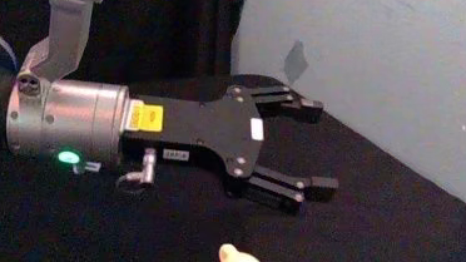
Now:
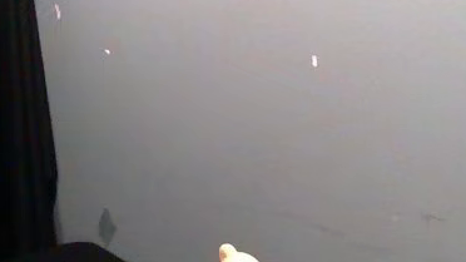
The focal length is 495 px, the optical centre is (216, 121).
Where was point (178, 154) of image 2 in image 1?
out of view
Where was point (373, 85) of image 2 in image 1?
out of view
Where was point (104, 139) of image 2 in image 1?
out of view
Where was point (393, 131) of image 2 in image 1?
out of view
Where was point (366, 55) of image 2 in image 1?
out of view
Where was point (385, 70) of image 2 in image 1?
out of view
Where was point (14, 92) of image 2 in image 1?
out of view
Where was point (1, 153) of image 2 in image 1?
out of view
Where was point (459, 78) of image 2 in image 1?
out of view
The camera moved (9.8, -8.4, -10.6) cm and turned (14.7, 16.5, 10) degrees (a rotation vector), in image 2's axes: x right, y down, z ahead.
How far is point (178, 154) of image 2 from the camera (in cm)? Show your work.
In image 1: out of view, so can't triangulate
Estimated depth ≈ 72.1 cm
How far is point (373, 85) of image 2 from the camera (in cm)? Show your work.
In image 1: out of view, so can't triangulate
Estimated depth ≈ 47.0 cm
